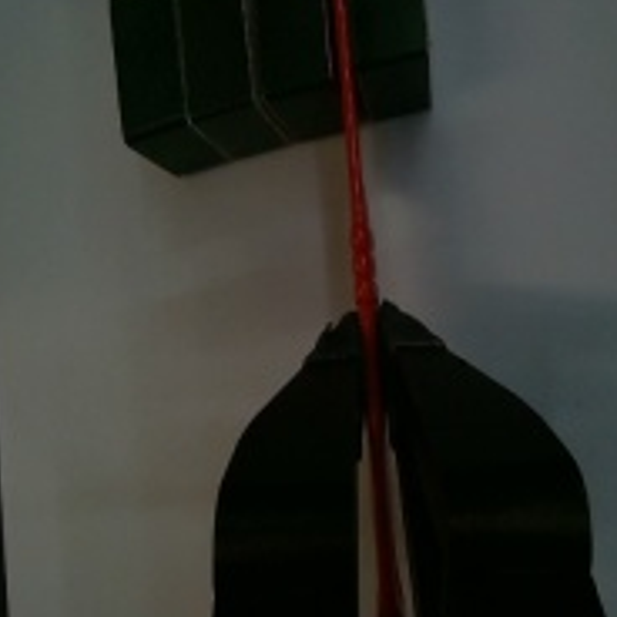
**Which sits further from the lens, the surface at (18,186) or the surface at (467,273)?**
the surface at (18,186)

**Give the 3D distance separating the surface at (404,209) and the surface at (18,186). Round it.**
roughly 6 inches

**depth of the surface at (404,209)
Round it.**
roughly 7 inches

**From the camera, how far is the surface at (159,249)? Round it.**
roughly 8 inches

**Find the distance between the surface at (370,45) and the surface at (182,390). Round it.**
roughly 4 inches

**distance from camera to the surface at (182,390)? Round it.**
roughly 8 inches

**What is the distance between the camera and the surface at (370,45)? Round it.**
roughly 5 inches

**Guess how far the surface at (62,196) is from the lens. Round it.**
roughly 8 inches

